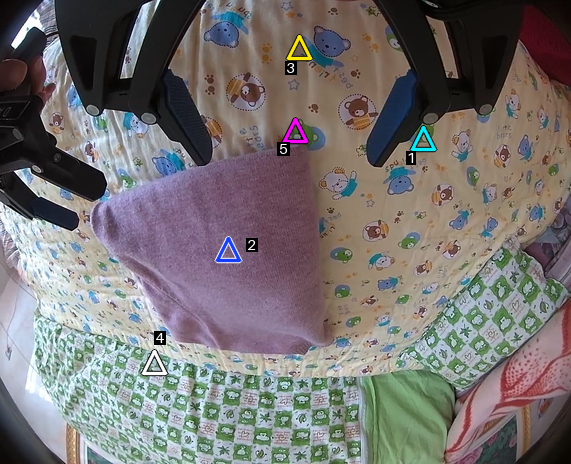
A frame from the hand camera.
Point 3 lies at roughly 121 mm from the camera.
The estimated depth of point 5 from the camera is 167 mm.
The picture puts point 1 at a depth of 162 mm.
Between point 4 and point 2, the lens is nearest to point 2.
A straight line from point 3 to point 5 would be 69 mm long.
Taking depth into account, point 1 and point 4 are 677 mm apart.
